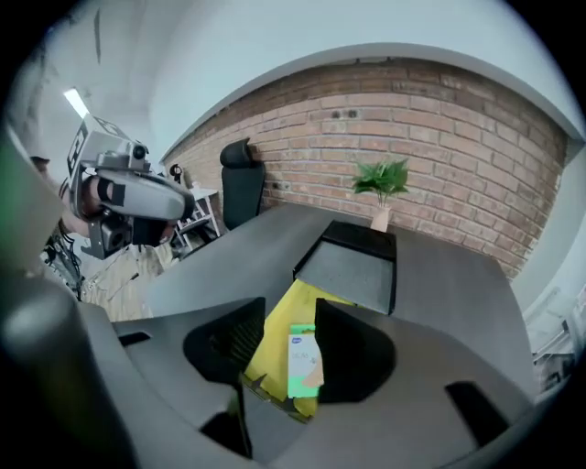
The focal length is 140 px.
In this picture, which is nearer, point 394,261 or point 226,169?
point 394,261

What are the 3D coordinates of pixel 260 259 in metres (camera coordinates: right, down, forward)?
(-0.110, 0.089, 0.421)

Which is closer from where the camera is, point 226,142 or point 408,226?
point 408,226

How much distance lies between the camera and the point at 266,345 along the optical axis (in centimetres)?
21.3

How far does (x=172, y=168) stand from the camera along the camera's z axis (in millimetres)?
1448

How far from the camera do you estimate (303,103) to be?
1.708ft

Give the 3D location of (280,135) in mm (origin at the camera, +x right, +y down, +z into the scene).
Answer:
(-83, -534, 673)

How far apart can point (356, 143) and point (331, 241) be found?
451 millimetres

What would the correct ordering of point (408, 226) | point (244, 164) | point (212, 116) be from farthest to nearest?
point (212, 116) > point (244, 164) > point (408, 226)

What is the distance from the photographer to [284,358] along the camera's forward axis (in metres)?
0.20

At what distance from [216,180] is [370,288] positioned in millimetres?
1530

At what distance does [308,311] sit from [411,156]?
63.8 centimetres

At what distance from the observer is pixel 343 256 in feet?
1.07

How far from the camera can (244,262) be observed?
41.2 cm

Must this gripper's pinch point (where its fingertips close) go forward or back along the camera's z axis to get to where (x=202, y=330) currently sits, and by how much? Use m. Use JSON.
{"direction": "back", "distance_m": 0.064}

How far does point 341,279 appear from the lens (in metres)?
0.27

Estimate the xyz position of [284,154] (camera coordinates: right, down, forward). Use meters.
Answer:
(-0.064, -0.436, 0.720)

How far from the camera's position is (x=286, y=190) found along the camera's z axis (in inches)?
32.98

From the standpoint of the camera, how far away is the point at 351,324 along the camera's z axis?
6.1 centimetres

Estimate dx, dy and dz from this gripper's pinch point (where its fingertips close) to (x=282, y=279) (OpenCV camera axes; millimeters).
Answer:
(-28, 75, 247)

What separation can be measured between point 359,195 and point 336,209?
14.1 cm

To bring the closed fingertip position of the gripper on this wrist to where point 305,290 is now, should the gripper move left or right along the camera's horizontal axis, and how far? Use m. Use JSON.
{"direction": "right", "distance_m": 0.029}

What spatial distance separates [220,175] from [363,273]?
139.5 centimetres

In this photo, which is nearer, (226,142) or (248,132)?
(248,132)

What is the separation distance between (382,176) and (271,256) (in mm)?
394

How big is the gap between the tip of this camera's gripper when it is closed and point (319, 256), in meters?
0.23

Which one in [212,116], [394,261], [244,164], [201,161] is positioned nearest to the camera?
[394,261]
